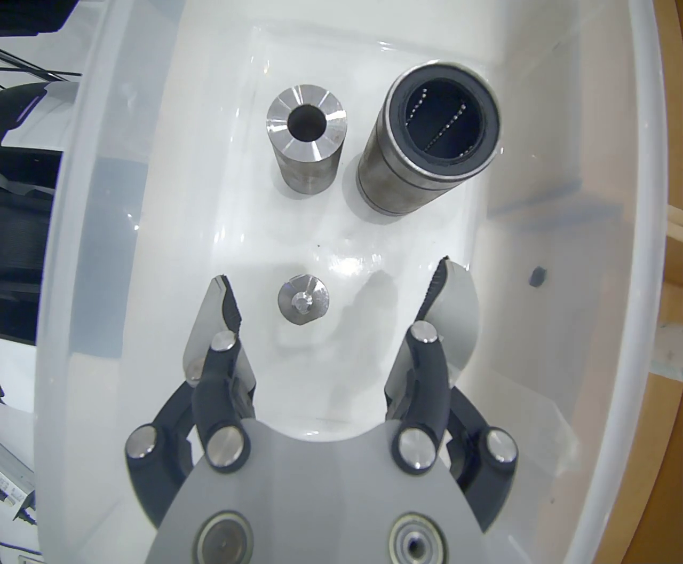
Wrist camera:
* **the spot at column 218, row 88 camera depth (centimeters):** 16.4
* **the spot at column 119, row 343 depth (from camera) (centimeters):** 16.4
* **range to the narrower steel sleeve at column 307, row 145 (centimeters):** 11.8
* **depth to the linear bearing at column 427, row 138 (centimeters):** 13.3
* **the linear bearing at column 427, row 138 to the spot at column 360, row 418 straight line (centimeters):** 18.0
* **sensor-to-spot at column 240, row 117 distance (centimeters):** 16.5
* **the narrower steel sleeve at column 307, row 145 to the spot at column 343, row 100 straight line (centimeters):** 7.9
